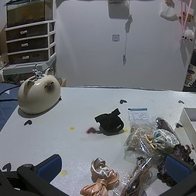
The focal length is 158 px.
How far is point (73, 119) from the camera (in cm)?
49.5
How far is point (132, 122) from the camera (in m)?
0.498
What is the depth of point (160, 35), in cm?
107.5
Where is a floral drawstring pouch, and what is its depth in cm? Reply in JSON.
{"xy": [163, 139], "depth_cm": 35.4}
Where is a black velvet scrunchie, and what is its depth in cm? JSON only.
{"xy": [111, 121], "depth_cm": 44.9}
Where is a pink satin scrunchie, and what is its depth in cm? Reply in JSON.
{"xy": [100, 178], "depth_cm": 31.1}
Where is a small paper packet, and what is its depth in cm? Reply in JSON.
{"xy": [139, 115], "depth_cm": 52.5}
